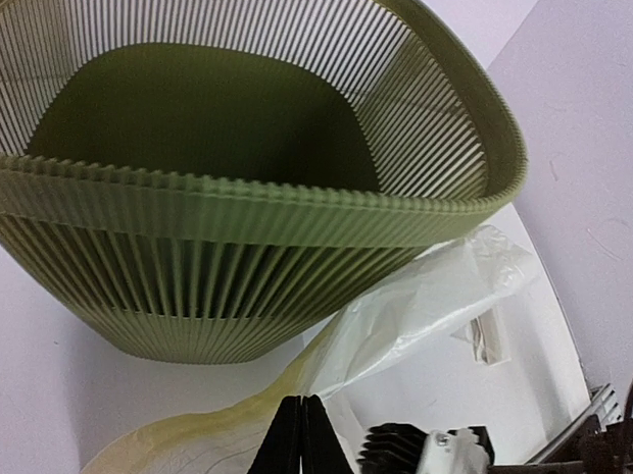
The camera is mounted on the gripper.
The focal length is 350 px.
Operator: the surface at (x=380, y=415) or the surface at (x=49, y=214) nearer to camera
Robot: The surface at (x=49, y=214), by the look of it.
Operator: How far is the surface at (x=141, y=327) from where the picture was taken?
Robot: Maybe 6.6 in.
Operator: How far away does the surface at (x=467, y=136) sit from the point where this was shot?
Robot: It's roughly 6.1 in from the lens.
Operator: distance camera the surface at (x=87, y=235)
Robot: Roughly 3.3 in from the viewpoint.
